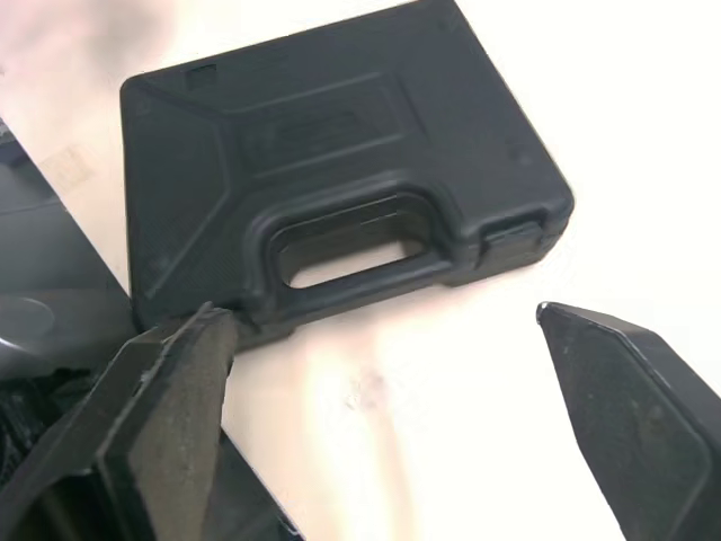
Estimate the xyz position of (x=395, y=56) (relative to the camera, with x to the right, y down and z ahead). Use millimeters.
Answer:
(21, -122, 253)

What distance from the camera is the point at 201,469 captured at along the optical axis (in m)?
0.075

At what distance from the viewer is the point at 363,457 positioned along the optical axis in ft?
0.741

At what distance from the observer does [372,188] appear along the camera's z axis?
21.8cm

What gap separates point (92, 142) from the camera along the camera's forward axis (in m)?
0.344

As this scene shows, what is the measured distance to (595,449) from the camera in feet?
0.261

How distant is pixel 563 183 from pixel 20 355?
1.380 ft

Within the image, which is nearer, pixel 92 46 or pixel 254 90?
pixel 254 90

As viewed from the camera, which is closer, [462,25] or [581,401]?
[581,401]

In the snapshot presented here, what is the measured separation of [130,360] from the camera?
0.226 ft

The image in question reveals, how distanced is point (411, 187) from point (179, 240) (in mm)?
116

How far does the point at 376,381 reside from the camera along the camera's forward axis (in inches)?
9.49

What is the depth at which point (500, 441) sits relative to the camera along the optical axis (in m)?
0.221

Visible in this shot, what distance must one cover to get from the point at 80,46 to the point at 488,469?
1.531 ft

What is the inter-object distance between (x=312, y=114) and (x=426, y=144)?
6.4 cm

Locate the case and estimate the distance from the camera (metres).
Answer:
(337,192), 0.218 metres

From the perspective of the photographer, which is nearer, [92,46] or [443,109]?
[443,109]

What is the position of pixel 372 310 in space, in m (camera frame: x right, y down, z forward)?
(0.008, 0.022, 0.257)
